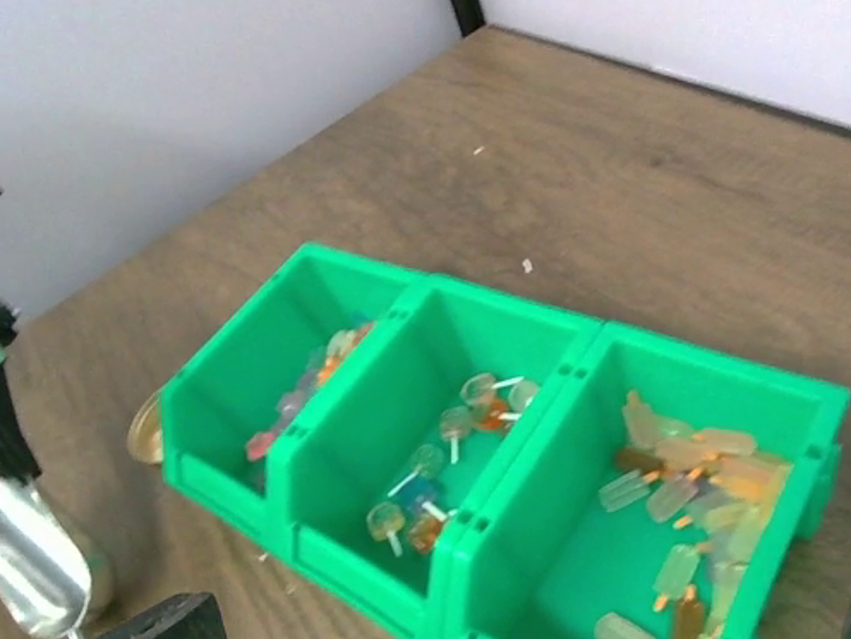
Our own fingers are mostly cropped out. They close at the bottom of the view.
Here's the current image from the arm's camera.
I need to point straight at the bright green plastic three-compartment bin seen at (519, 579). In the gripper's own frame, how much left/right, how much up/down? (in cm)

left by 0.5, down by 14.9

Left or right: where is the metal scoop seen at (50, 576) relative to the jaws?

left

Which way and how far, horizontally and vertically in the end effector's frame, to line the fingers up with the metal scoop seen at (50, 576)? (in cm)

left by 29.6, down by 20.5

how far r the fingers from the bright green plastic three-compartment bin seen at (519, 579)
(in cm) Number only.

23.7

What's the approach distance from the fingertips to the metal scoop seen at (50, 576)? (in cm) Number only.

24.7

